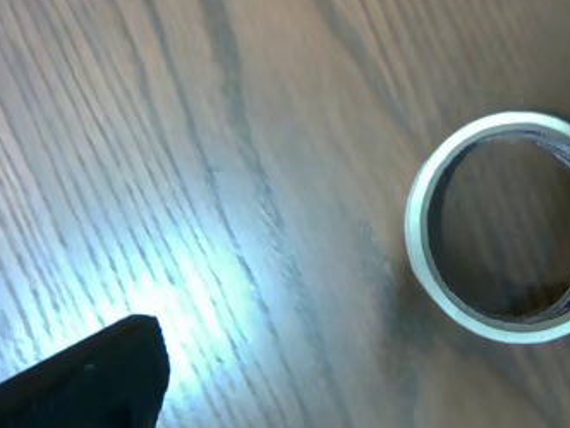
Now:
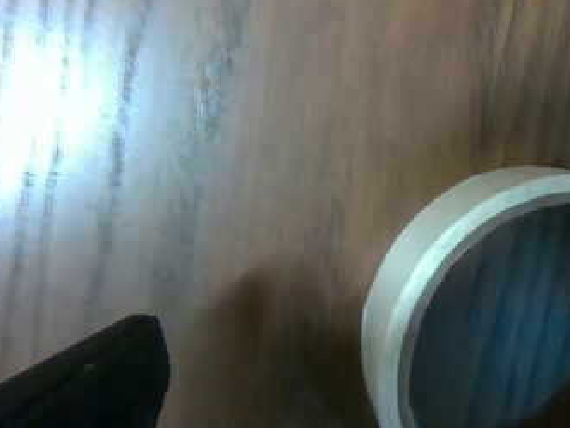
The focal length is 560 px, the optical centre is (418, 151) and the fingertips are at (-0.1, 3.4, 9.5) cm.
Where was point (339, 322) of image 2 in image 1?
[402, 279]
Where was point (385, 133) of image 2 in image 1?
[362, 171]
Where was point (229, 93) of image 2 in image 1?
[276, 202]
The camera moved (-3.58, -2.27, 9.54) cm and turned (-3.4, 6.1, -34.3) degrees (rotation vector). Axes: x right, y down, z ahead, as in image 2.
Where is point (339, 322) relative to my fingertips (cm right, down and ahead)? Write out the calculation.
In image 1: (402, 279)
Lens distortion: small
Corrected for the turn = (402, 279) rotated by (3.4, -6.1, 34.3) degrees = (286, 199)
Disparity in y = 199 − 322 = -123 px
Pixels from centre = 199 − 151 = 48 px
Depth = (focal length × move down − pixels from centre × move ahead) ÷ disparity = (560 × (-2.27) − 48 × 9.54) ÷ (-123) = (-1271.2 − 457.92) ÷ (-123) = -1729.12 ÷ (-123) = 14.1 cm
Right of the camera = (x − centre x) × depth ÷ focal length = (339 − 418) × 14.1 ÷ 560 = -2.0 cm
Down from the camera = (y − centre y) × depth ÷ focal length = (322 − 151) × 14.1 ÷ 560 = 4.3 cm
Offset = (right, down, depth) − fingertips = (-2.0, 4.3, 14.1) − (-0.1, 3.4, 9.5) = (-1.9, 0.9, 4.6) cm
Between the fingers? no
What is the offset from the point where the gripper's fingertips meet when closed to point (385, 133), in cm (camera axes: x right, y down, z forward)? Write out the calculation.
In image 1: (362, 171)
Lens distortion: small
Corrected for the turn = (362, 171) rotated by (3.4, -6.1, 34.3) degrees = (312, 87)
Disparity in x = 312 − 385 = -73 px
Pixels from centre = 312 − 418 = -106 px
Depth = (focal length × move right − pixels from centre × move ahead) ÷ disparity = (560 × (-3.58) − (-106) × 9.54) ÷ (-73) = (-2004.8 − (-1011.24)) ÷ (-73) = -993.56 ÷ (-73) = 13.6 cm
Right of the camera = (x − centre x) × depth ÷ focal length = (385 − 418) × 13.6 ÷ 560 = -0.8 cm
Down from the camera = (y − centre y) × depth ÷ focal length = (133 − 151) × 13.6 ÷ 560 = -0.4 cm
Offset = (right, down, depth) − fingertips = (-0.8, -0.4, 13.6) − (-0.1, 3.4, 9.5) = (-0.7, -3.8, 4.1) cm
Between the fingers? no
